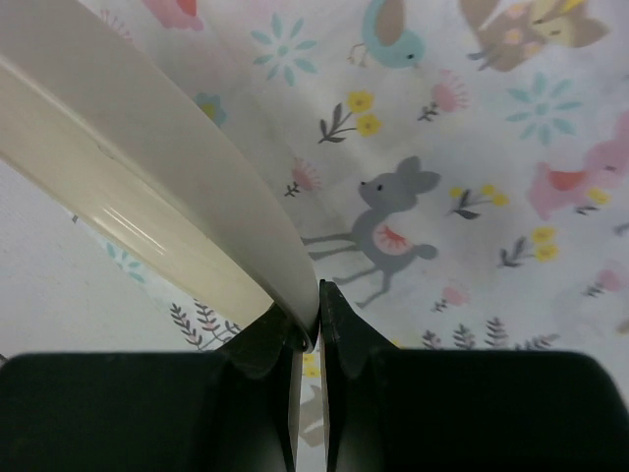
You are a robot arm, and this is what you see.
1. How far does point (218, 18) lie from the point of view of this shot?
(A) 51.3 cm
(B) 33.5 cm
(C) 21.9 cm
C
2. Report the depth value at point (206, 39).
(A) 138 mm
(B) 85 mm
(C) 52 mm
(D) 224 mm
D
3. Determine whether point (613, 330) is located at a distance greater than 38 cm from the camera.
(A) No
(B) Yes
A
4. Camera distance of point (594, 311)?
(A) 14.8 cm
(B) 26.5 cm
B
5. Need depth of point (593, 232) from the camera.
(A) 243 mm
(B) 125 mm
A
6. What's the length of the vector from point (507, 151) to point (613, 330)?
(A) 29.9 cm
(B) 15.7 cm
B
